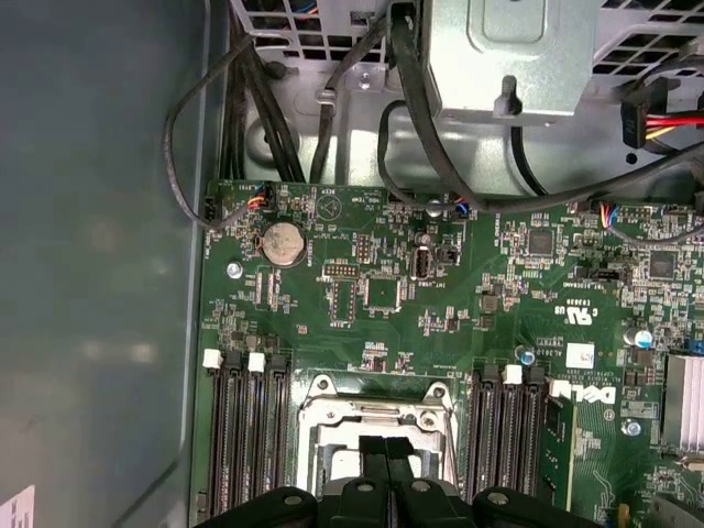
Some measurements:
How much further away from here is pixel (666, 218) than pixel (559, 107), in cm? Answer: 7.9 centimetres
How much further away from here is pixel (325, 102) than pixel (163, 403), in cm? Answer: 3.5 centimetres
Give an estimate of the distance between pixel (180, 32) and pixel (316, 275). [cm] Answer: 12.0 centimetres
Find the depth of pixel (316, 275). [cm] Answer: 21.1 centimetres
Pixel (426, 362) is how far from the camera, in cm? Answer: 20.9 centimetres
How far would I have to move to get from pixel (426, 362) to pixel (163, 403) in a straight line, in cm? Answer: 12.0 centimetres
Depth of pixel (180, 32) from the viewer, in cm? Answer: 18.1 centimetres
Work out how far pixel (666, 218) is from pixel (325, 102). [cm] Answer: 17.5 centimetres
